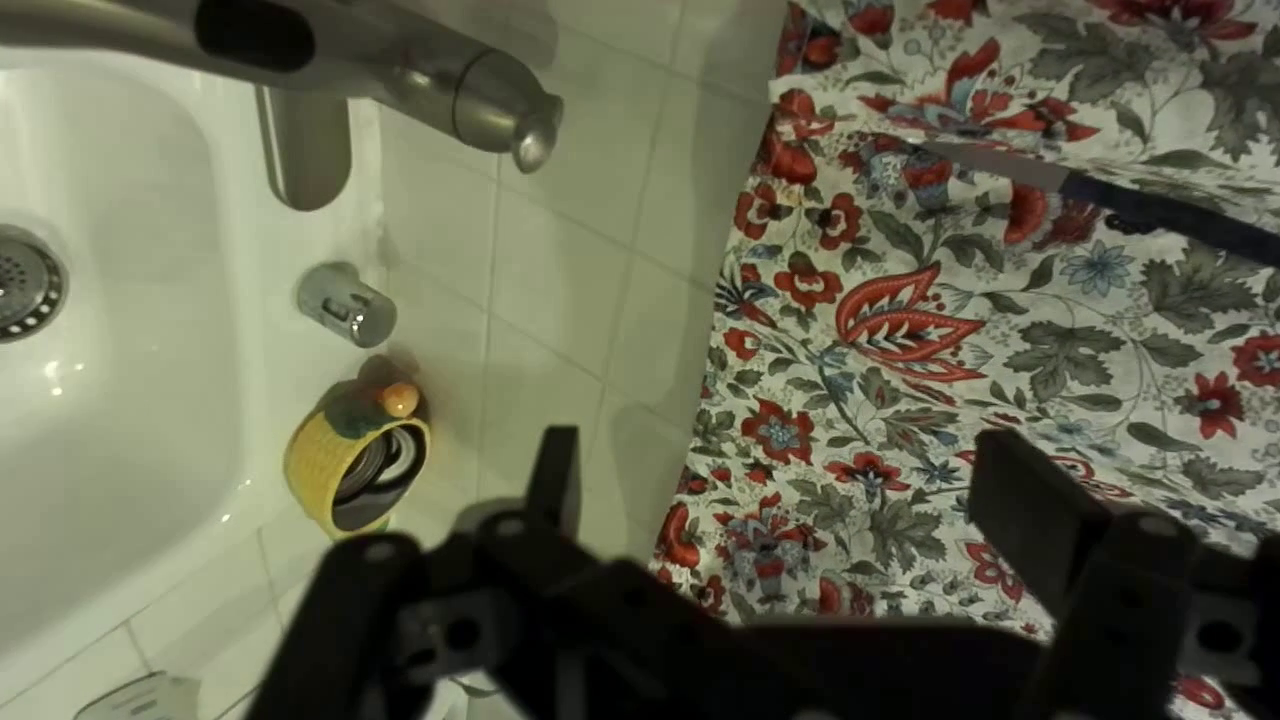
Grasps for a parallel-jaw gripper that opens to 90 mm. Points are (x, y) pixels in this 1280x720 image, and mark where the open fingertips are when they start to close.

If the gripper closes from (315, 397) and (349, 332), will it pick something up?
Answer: No

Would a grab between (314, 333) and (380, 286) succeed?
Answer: Yes

